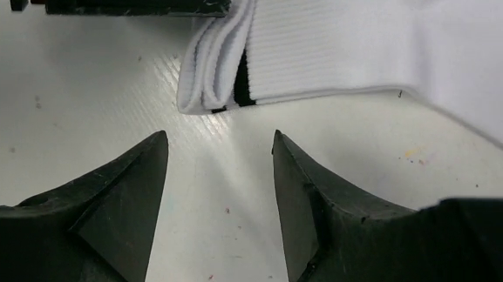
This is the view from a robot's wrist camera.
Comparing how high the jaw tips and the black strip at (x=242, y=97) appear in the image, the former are lower.
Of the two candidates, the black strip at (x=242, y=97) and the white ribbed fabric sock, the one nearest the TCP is the black strip.
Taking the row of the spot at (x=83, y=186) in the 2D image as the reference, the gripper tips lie above it.
